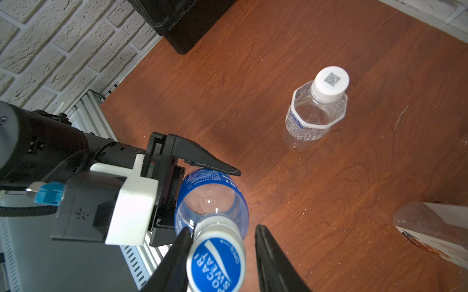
the white-labelled bottle at column 314, row 121 side relative to gripper (left/right): Right
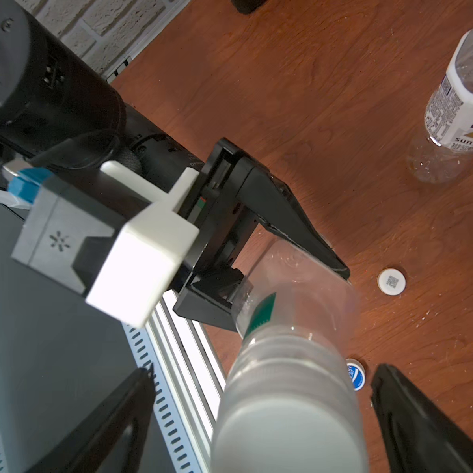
the small white cap side relative to gripper (left/right): Right
